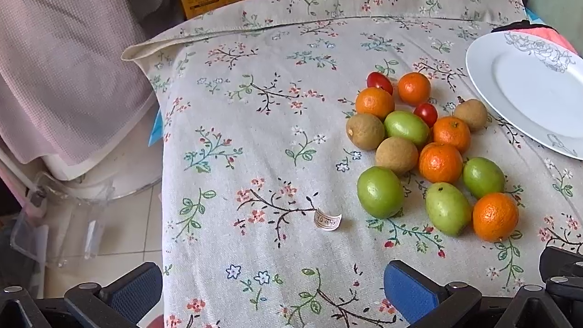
1. Looking at the picture, what's the actual width of the green fruit at x=380, y=189 (m)?
approx. 0.03 m
